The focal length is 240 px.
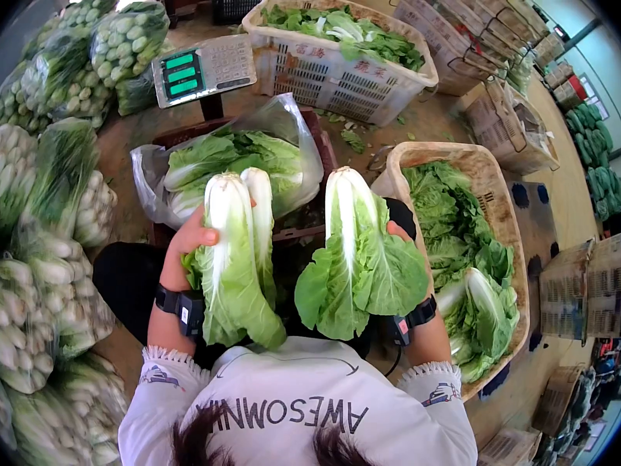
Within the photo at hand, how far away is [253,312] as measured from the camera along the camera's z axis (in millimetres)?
285

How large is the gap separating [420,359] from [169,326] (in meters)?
0.413

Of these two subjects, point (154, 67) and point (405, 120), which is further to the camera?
point (405, 120)

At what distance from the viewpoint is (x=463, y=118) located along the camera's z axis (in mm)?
1105

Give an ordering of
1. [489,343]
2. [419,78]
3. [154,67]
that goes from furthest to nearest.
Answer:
1. [419,78]
2. [489,343]
3. [154,67]

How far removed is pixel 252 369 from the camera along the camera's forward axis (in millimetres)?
235

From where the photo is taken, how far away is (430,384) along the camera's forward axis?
0.845 feet

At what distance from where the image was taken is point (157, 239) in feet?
1.509

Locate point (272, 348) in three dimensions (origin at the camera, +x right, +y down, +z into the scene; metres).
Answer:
(-0.056, 0.172, 0.324)

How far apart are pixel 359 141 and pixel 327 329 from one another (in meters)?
0.761

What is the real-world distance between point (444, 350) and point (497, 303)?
233mm

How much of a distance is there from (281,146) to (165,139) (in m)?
0.324

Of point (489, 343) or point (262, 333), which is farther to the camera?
point (489, 343)

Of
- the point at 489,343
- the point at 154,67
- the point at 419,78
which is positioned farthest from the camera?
the point at 419,78

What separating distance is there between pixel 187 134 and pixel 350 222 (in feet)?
1.677

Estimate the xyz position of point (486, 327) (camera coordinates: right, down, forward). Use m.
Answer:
(0.420, 0.224, 0.419)

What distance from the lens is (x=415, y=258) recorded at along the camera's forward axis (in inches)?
12.24

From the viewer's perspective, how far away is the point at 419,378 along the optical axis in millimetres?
286

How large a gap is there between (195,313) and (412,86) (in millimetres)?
849

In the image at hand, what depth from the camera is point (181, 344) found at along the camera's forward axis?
0.961 ft

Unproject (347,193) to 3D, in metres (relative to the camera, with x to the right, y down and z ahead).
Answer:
(0.047, -0.051, 0.302)

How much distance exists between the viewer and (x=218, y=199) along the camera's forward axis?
244 mm

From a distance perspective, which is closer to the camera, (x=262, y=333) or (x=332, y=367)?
(x=332, y=367)
